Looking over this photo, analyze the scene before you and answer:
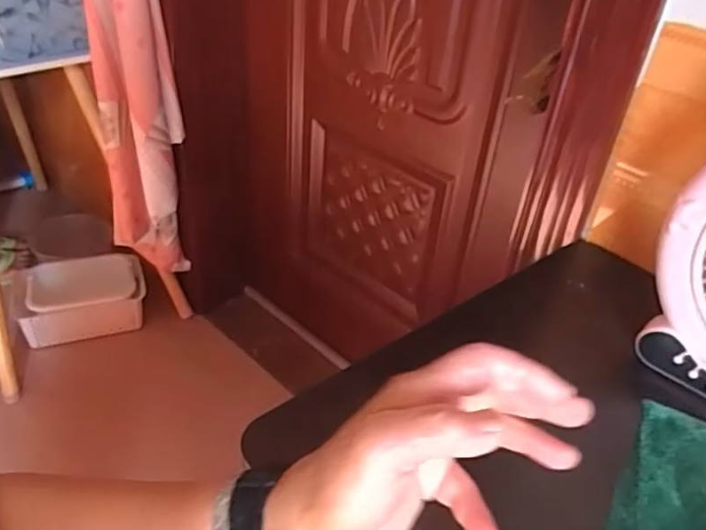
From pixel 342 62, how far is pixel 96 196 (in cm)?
124.4

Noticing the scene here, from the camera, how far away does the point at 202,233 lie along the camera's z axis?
1.752 metres

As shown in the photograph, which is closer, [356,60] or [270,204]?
[356,60]

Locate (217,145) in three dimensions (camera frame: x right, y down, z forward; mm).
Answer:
(-367, -322, 1658)

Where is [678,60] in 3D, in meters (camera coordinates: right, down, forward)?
(0.316, -0.199, 0.599)

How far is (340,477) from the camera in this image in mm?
246

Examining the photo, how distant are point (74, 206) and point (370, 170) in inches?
52.34

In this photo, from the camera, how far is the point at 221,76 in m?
1.548

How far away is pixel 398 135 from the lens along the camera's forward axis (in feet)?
3.787

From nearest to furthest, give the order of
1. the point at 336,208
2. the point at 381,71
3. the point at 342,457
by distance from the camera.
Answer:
the point at 342,457 → the point at 381,71 → the point at 336,208

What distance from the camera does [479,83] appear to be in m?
1.004

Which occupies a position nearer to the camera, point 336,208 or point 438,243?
point 438,243

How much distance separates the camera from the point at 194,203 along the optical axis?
5.689 ft

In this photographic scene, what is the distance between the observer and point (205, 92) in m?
1.576

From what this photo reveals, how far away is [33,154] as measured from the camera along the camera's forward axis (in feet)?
6.758

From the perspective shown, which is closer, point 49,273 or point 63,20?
point 63,20

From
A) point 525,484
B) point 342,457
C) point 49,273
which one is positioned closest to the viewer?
point 342,457

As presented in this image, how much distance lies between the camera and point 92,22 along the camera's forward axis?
3.746ft

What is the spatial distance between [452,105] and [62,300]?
1.043m

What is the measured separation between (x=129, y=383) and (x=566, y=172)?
1250 millimetres

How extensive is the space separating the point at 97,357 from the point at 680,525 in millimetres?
1545

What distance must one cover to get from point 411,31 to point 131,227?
2.539 feet

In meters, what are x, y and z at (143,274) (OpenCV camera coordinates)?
(-0.556, 0.025, 1.621)
